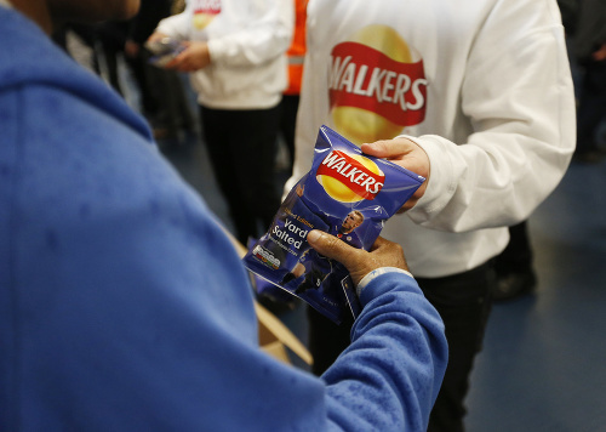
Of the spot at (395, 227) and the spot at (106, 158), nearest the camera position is the spot at (106, 158).
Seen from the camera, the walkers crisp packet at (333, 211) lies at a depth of 37 inches.
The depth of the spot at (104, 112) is 26 inches.
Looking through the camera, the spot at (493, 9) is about 40 inches away.
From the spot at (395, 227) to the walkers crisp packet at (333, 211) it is 9 inches.
